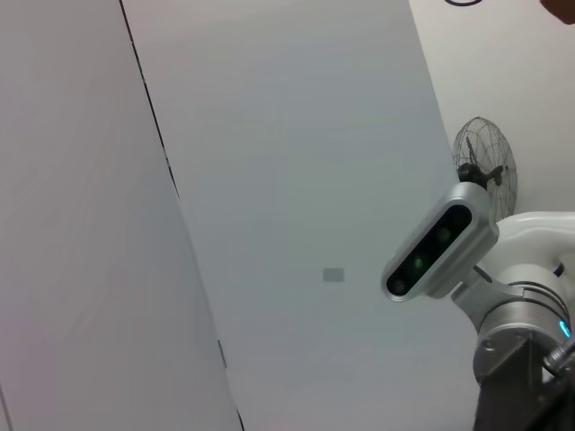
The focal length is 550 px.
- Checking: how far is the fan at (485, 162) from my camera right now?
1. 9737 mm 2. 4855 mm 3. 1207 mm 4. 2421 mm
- 4.
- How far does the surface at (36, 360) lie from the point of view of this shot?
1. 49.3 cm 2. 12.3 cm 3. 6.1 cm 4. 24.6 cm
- 1.
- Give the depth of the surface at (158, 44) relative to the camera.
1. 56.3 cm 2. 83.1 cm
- 2.
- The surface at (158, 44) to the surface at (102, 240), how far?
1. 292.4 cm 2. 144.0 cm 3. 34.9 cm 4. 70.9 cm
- 3.
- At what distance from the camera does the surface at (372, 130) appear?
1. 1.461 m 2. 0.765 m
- 2.
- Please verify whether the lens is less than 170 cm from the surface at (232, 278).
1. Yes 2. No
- 1.
